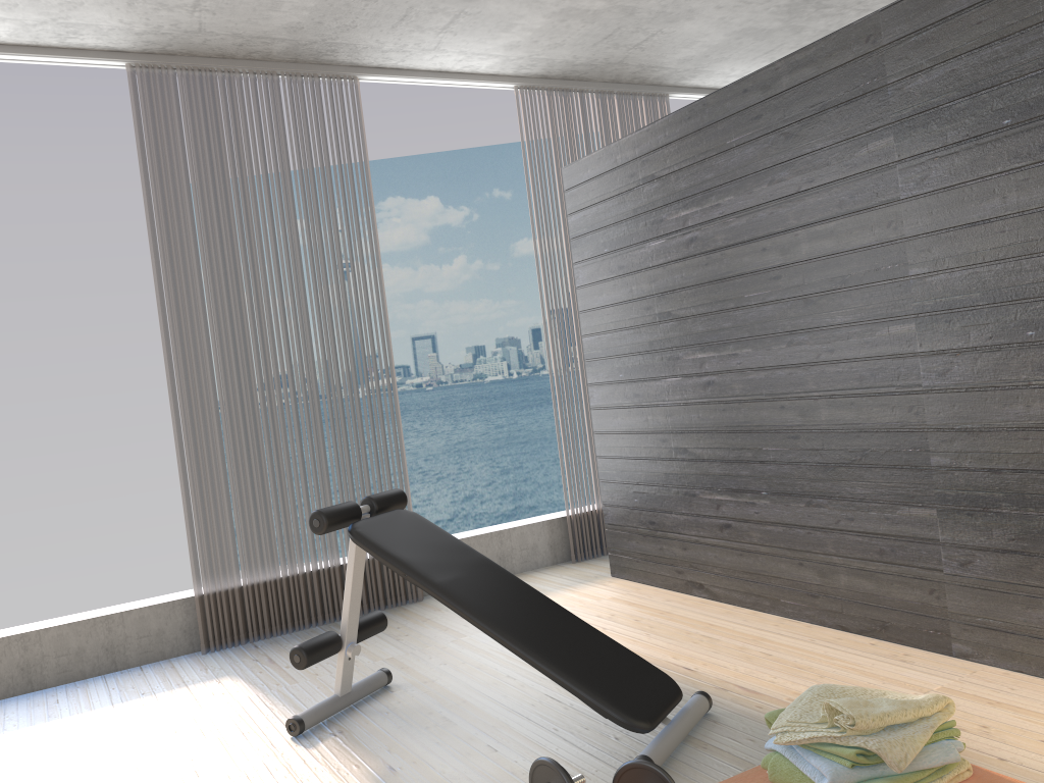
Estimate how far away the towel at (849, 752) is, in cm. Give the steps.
Opposite edges: (768, 725), (959, 736)
Actual size ≈ 48.7 cm
Apparent size = √((959 − 768)² + (736 − 725)²) = 191 px
Focal length ≈ 900 px
Depth = focal length × actual size ÷ apparent size = 900 × 48.7 ÷ 191 = 229.5 cm
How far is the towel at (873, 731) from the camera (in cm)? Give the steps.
Opposite edges: (774, 720), (932, 733)
Actual size ≈ 39.8 cm
Apparent size = √((932 − 774)² + (733 − 720)²) = 159 px
Depth = focal length × actual size ÷ apparent size = 900 × 39.8 ÷ 159 = 225.3 cm
